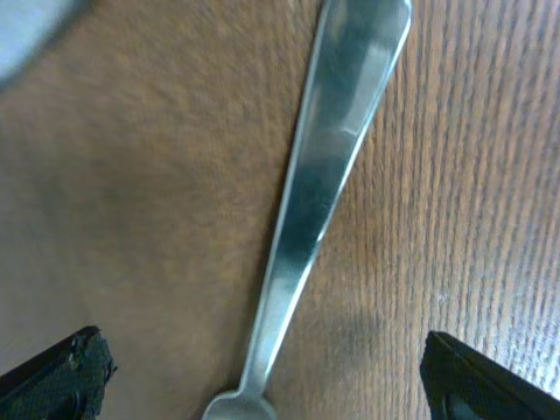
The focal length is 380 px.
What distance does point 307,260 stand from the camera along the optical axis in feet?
0.361

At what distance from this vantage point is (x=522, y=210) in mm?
99

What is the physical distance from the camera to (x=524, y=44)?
3.30 inches

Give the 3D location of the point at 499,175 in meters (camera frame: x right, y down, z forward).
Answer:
(0.054, -0.009, 0.096)

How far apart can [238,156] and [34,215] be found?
6.8cm

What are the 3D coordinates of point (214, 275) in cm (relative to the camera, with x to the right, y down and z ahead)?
(-2.0, 2.0, 11.5)

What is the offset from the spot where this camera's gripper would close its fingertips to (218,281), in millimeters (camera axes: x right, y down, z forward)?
(-14, -12, 21)

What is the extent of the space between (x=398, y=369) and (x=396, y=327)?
1.7cm

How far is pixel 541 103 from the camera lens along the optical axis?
0.088 meters

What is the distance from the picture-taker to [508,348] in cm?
11.7

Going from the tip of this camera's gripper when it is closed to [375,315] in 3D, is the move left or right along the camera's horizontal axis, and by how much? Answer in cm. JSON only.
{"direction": "right", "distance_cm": 3.3}

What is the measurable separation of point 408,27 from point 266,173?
47 mm

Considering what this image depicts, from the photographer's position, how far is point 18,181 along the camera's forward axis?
0.108 metres

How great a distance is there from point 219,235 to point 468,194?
67mm

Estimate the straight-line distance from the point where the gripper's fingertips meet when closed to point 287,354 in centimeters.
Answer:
3.4

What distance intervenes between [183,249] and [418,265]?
0.223 ft

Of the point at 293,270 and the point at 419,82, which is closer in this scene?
the point at 419,82

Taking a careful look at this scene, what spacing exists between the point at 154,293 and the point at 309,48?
86mm

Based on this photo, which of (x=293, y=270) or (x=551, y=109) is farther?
(x=293, y=270)

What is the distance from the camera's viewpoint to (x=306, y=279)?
0.370 feet

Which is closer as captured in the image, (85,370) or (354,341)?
(85,370)

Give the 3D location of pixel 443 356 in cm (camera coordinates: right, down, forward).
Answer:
(3.6, 3.3, 8.6)

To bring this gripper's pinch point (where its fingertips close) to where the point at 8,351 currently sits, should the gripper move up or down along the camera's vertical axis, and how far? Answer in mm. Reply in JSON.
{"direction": "down", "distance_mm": 20}

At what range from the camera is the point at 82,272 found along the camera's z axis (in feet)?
0.393

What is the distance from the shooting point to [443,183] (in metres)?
0.098
